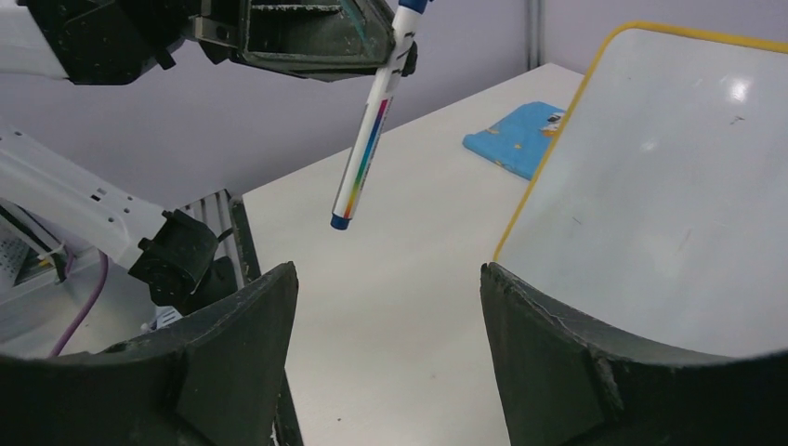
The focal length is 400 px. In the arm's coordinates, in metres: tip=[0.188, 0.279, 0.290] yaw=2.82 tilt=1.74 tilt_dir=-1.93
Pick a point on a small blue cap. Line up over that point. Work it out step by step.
Small blue cap: at (340, 223)
Spot straight below the gripper: below the image
Error right in the image ≈ -0.026 m
Error up in the image ≈ 0.042 m
Image right, in the arm's axes = (cos(yaw), sin(yaw)) = (cos(2.82), sin(2.82)) = (-0.949, 0.316)
Image up, in the arm's axes = (-sin(yaw), cos(yaw)) = (-0.316, -0.949)
Move = error right × image right + error up × image up = -0.026 × (-0.949, 0.316) + 0.042 × (-0.316, -0.949) = (0.011, -0.048) m
Goal = tip + move = (0.188, 0.279) + (0.011, -0.048) = (0.199, 0.231) m
Length of the move = √(0.011² + (-0.048)²) = 0.049 m
Lined up before moving (within 0.02 m)? 0.049 ≥ 0.02, so no
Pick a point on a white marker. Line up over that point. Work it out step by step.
White marker: at (381, 102)
Spot straight below the gripper: below the image
Error right in the image ≈ 0.004 m
Error up in the image ≈ 0.059 m
Image right, in the arm's axes = (cos(yaw), sin(yaw)) = (cos(2.82), sin(2.82)) = (-0.949, 0.316)
Image up, in the arm's axes = (-sin(yaw), cos(yaw)) = (-0.316, -0.949)
Move = error right × image right + error up × image up = 0.004 × (-0.949, 0.316) + 0.059 × (-0.316, -0.949) = (-0.022, -0.055) m
Goal = tip + move = (0.188, 0.279) + (-0.022, -0.055) = (0.166, 0.224) m
Length of the move = √((-0.022)² + (-0.055)²) = 0.059 m
Lined up before moving (within 0.02 m)? 0.059 ≥ 0.02, so no
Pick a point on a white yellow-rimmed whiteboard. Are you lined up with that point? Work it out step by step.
White yellow-rimmed whiteboard: at (647, 234)
Spot straight below the gripper: below the image
Error right in the image ≈ 0.177 m
Error up in the image ≈ 0.135 m
Image right, in the arm's axes = (cos(yaw), sin(yaw)) = (cos(2.82), sin(2.82)) = (-0.949, 0.316)
Image up, in the arm's axes = (-sin(yaw), cos(yaw)) = (-0.316, -0.949)
Move = error right × image right + error up × image up = 0.177 × (-0.949, 0.316) + 0.135 × (-0.316, -0.949) = (-0.211, -0.072) m
Goal = tip + move = (0.188, 0.279) + (-0.211, -0.072) = (-0.023, 0.207) m
Length of the move = √((-0.211)² + (-0.072)²) = 0.223 m
Lined up (within 0.02 m)? 0.223 ≥ 0.02, so no
